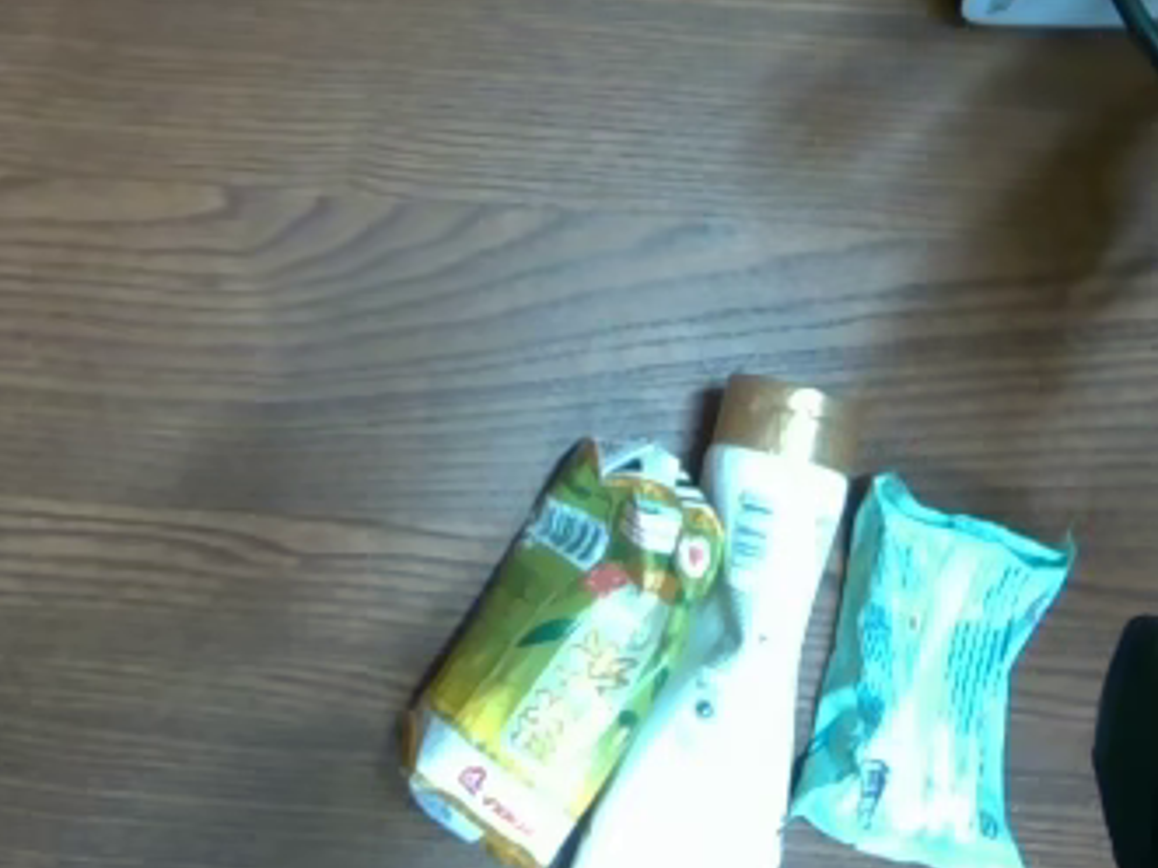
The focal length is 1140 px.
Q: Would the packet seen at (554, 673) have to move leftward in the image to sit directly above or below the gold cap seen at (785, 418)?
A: no
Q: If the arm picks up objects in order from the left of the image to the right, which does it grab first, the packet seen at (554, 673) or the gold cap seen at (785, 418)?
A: the packet
